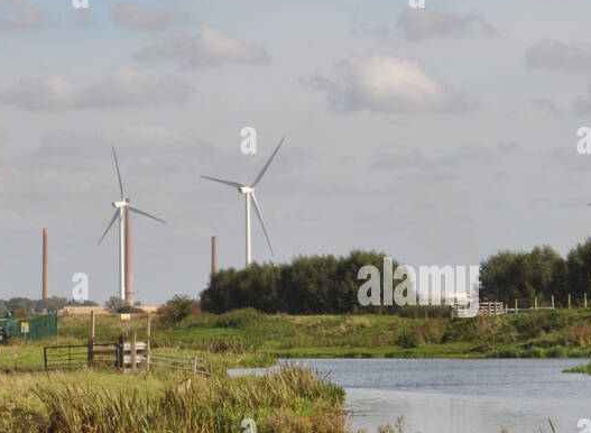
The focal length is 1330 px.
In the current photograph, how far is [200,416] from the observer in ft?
150

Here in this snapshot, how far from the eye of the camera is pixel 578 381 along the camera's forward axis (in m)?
71.7

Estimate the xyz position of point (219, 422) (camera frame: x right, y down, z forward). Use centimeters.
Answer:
(-265, 713, 4598)

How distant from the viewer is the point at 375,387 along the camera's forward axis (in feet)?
237

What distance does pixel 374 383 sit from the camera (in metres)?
76.3

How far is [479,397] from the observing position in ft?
203

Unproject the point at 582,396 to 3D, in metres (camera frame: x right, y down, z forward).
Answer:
(13.20, 8.25, 59.88)

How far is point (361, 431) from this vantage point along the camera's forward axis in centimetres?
2527

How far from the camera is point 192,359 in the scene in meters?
63.3

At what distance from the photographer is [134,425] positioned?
142ft

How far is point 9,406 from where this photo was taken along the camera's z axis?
139 ft
